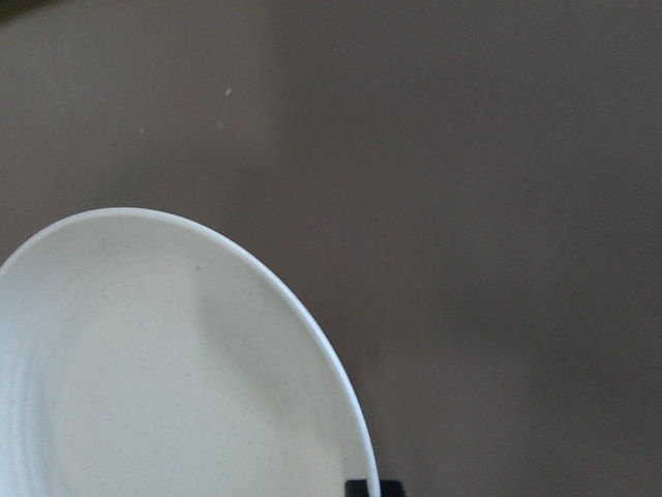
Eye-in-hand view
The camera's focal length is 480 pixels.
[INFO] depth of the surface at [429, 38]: 0.203m.
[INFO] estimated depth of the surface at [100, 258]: 0.207m.
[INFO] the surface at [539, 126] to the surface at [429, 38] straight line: 0.059m.
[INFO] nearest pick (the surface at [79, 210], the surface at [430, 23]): The surface at [430, 23].
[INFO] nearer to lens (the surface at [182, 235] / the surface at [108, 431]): The surface at [182, 235].
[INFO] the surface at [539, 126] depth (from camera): 0.190m.
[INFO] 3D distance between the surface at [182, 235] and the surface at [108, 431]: 0.106m.
